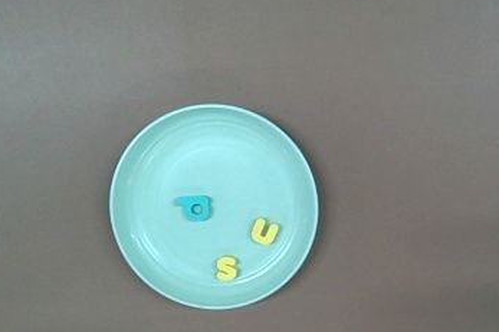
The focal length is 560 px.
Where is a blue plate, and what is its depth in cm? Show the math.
Location: (212, 201)
Endpoints: (110, 206), (317, 206)
Apparent span = 317 - 110 = 207 px
Real span ≈ 19.9 cm
Distance = focal length * real span / apparent span = 560 * 19.9 / 207 = 53.8 cm
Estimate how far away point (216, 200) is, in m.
0.552
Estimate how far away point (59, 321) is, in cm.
57.7
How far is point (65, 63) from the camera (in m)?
0.534
